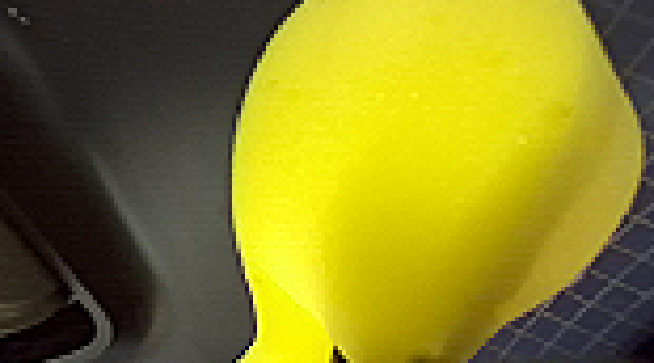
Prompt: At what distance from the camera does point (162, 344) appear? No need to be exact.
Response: 28 cm

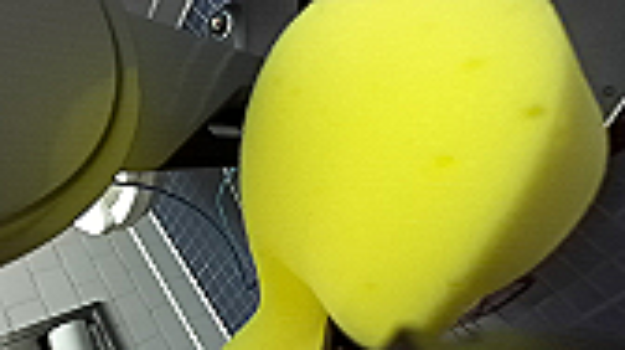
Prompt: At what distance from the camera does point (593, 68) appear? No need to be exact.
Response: 32 cm

